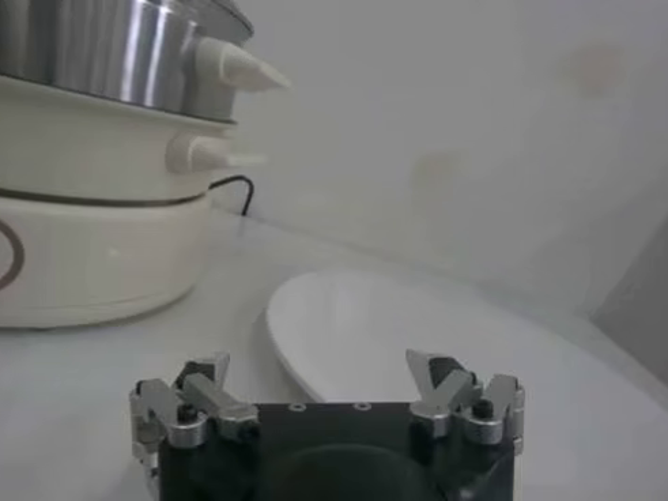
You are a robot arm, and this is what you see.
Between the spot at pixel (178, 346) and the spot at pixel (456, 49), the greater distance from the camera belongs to the spot at pixel (456, 49).
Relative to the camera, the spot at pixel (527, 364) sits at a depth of 418 mm.
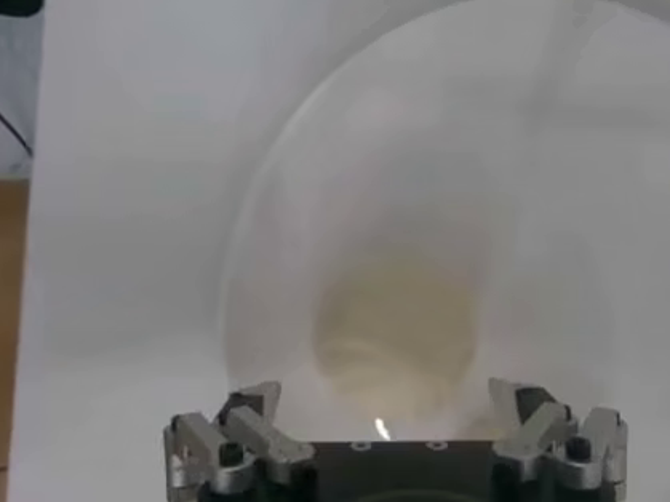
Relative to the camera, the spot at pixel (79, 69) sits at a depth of 255 mm.
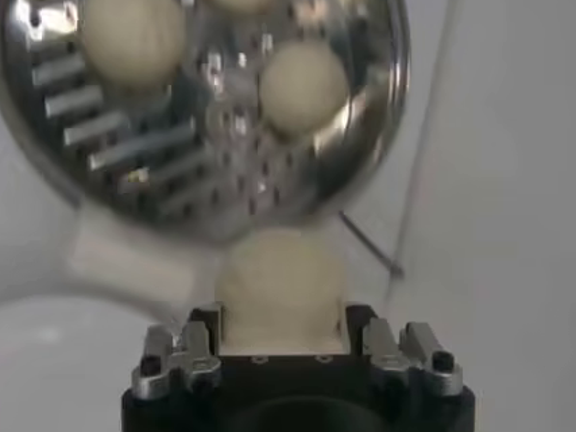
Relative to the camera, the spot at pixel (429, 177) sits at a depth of 617 mm.
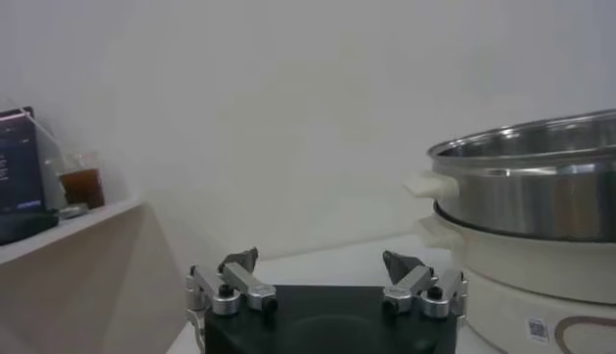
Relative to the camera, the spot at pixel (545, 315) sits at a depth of 284 mm.
